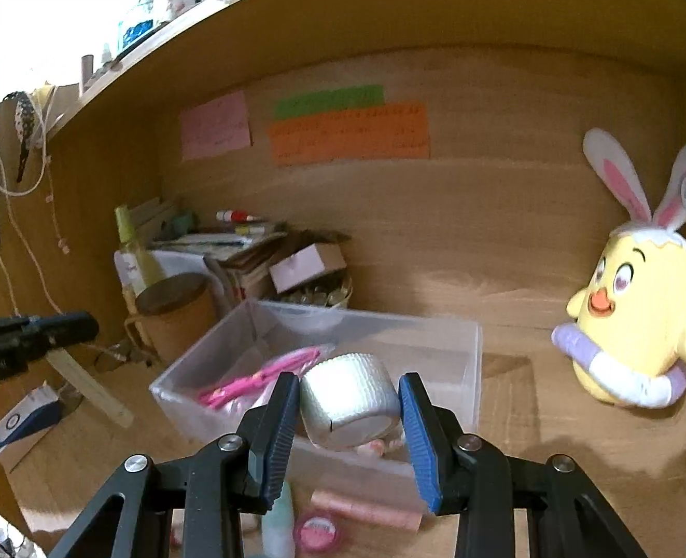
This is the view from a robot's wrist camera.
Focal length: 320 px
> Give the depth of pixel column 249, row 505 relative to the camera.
5.8cm
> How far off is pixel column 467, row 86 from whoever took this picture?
28.3cm
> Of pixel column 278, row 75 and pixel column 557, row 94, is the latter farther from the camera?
no
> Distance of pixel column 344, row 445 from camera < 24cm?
yes
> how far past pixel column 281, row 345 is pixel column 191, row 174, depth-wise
9.9cm
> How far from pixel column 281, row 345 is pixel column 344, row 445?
26.9cm
